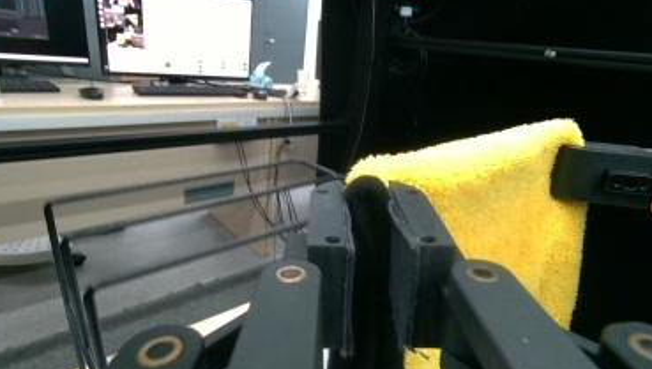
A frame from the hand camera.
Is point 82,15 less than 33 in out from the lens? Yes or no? No.
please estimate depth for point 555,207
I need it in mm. Around 182 mm.
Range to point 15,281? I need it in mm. Around 1485 mm.
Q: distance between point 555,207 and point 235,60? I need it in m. Around 1.749 m.
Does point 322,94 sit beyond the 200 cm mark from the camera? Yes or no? No.
